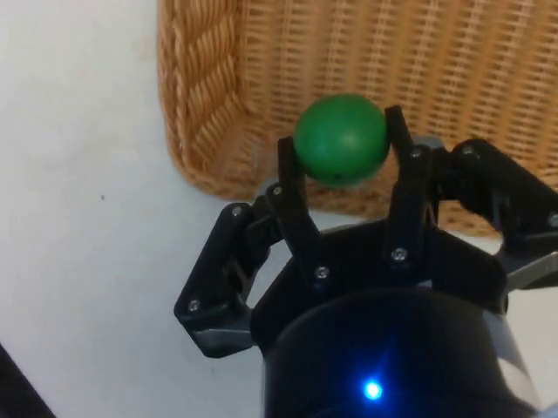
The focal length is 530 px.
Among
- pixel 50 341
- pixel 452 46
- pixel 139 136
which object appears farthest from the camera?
pixel 50 341

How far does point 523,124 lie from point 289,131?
0.14 metres

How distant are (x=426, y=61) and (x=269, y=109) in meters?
0.10

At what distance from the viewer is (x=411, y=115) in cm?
32.7

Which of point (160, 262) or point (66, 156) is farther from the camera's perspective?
point (160, 262)

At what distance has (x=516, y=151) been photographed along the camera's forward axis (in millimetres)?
330

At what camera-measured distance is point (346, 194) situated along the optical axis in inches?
12.11

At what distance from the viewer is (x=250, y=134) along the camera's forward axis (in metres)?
0.34

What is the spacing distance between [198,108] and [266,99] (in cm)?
4.7

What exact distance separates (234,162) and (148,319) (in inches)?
7.67

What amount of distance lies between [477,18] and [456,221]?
0.11 m

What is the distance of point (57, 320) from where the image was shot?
1.523 ft

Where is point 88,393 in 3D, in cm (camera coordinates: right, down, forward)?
(-18.2, 16.6, 50.7)

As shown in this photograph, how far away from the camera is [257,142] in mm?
335

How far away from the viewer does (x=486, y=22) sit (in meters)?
0.30

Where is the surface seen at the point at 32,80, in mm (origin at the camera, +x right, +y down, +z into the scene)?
(-166, -92, 358)

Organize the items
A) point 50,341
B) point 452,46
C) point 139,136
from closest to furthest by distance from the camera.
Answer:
point 452,46 → point 139,136 → point 50,341

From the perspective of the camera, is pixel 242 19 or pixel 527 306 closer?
pixel 242 19

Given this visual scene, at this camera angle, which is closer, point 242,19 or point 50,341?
point 242,19

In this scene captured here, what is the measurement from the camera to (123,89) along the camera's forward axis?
0.35 meters

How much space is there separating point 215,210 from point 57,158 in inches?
4.67

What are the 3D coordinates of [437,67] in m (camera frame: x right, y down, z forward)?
(0.091, -0.088, 0.311)

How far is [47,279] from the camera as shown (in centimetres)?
44.2
